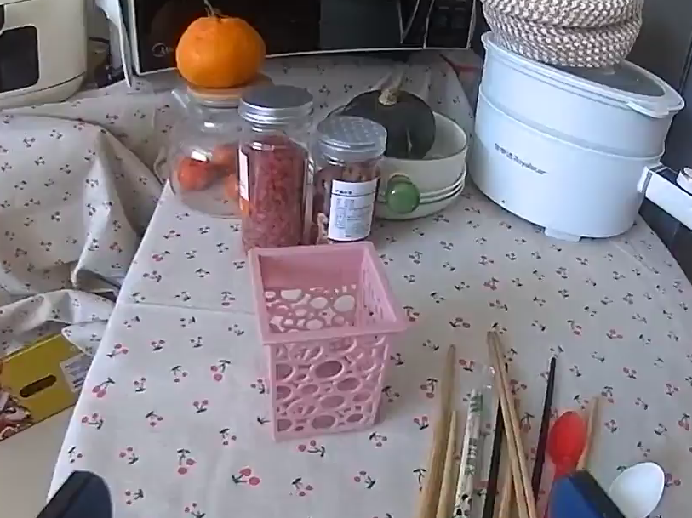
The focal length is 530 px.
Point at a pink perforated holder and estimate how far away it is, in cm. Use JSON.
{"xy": [319, 372], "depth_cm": 29.1}
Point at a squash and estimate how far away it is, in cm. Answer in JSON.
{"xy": [220, 54], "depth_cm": 40.9}
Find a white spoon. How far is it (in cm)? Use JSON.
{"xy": [637, 492], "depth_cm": 29.1}
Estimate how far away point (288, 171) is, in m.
0.40
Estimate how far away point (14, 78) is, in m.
0.47
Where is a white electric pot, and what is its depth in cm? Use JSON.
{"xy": [565, 150], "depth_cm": 44.5}
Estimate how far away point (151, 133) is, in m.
0.57
